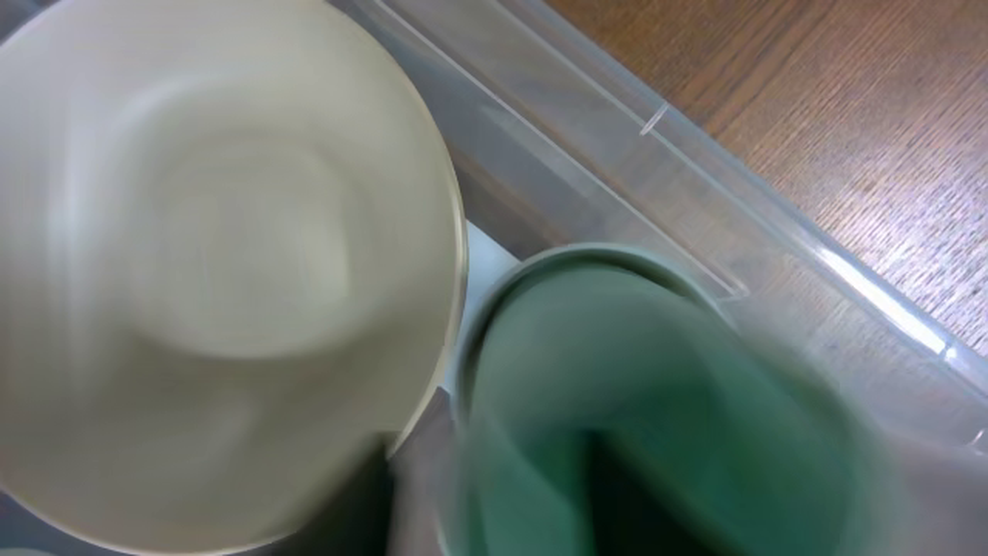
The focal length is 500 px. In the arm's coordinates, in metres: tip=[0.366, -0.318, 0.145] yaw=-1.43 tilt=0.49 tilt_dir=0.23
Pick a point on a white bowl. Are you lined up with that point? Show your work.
White bowl: pixel (235, 244)
Where the gripper would land: (506, 359)
Offset right in the picture ≈ -0.119 m
Offset up in the picture ≈ 0.051 m
Picture right, in the arm's axes = (cos(yaw), sin(yaw)) = (cos(-1.43), sin(-1.43)) = (0.140, -0.990)
Picture up, in the arm's axes = (-sin(yaw), cos(yaw)) = (0.990, 0.140)
Move = offset right × picture right + offset up × picture up = -0.119 × (0.140, -0.990) + 0.051 × (0.990, 0.140) = (0.034, 0.125) m
New position = tip + move = (0.366, -0.318) + (0.034, 0.125) = (0.400, -0.193) m
Distance to move = √(0.034² + 0.125²) = 0.130 m
Lined up (within 0.02 m)? 0.130 ≥ 0.02, so no
